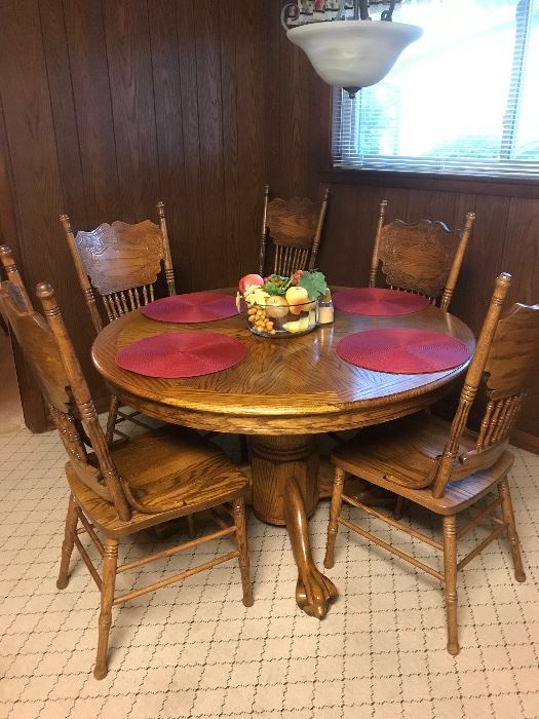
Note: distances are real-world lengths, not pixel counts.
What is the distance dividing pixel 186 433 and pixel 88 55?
183 cm

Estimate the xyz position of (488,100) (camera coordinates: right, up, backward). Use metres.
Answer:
(0.91, 1.08, -2.45)

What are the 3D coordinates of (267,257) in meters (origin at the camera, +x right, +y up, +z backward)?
(-0.01, 0.62, -3.54)

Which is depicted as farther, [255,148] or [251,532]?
[255,148]

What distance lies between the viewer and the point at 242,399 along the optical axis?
4.77 ft

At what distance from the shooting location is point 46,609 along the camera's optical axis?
6.07 ft

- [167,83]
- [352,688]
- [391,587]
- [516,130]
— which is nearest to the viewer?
[352,688]

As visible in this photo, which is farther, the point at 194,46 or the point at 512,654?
the point at 194,46

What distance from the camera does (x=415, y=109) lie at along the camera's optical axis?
2.71 meters

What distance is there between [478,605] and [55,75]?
2.66 m

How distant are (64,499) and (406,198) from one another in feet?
6.73

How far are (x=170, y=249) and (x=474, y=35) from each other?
1.73 m

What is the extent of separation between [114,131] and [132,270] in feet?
2.52

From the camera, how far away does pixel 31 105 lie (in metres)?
2.53

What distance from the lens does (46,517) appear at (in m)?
2.30

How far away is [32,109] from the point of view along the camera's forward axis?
2537mm

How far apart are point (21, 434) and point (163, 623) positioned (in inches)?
60.4

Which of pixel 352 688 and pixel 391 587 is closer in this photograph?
pixel 352 688

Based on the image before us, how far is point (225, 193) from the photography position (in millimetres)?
3301

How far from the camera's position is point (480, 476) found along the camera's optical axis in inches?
67.1

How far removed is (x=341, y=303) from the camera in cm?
220

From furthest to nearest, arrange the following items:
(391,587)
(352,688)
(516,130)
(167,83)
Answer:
(167,83), (516,130), (391,587), (352,688)

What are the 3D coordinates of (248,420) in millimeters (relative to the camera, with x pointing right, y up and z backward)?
(-51, -152, -1461)
